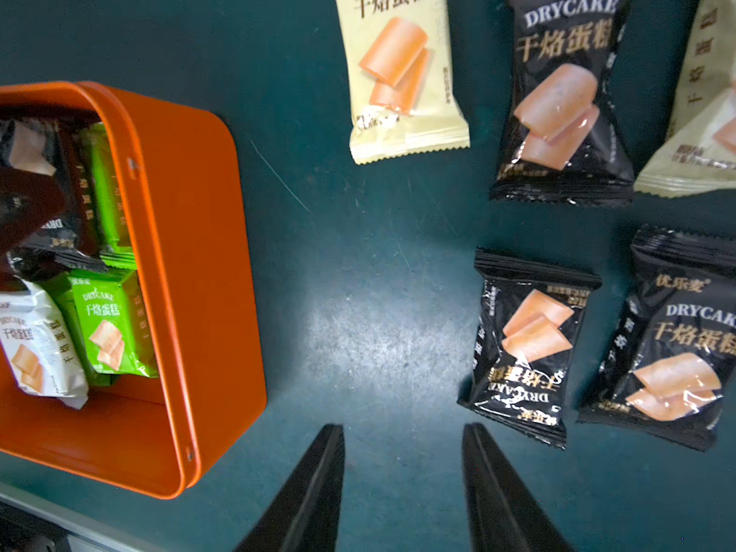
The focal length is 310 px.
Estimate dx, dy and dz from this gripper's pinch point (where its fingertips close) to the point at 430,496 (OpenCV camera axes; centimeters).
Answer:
(2.7, 7.7, 9.5)

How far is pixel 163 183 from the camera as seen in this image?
13.8 cm

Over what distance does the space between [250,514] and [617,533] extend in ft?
0.80

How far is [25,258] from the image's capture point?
20.0 cm

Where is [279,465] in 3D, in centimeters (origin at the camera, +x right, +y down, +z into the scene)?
(-6.1, 12.5, 22.5)

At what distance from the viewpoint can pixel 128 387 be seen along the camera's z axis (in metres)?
0.24

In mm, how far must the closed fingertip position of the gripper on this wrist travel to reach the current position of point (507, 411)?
80

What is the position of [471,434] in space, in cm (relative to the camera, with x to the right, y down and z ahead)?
(2.8, 4.0, 8.2)

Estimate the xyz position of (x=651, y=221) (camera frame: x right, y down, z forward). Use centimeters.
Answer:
(12.0, -2.1, 12.2)

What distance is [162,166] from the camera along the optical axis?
0.14m

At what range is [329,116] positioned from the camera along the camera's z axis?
0.16 metres

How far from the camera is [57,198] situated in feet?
0.56

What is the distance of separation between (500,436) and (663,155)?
14.2 cm

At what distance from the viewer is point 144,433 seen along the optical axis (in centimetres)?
20.7

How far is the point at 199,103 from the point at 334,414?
0.19 m

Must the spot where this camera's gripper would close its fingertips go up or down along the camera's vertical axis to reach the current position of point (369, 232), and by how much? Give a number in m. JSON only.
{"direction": "up", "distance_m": 0.071}

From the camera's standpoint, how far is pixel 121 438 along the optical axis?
0.674 ft

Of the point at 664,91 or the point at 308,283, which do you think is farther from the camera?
the point at 308,283

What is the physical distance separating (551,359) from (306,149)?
153mm

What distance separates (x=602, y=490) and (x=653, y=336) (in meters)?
0.09

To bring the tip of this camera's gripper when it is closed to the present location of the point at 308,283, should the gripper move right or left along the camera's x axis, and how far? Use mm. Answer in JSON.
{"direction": "left", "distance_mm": 45}

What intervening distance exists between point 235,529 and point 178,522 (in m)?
0.06

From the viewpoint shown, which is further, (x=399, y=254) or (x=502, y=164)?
(x=399, y=254)

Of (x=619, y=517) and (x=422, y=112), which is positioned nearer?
(x=422, y=112)

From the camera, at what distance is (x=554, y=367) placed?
134 mm
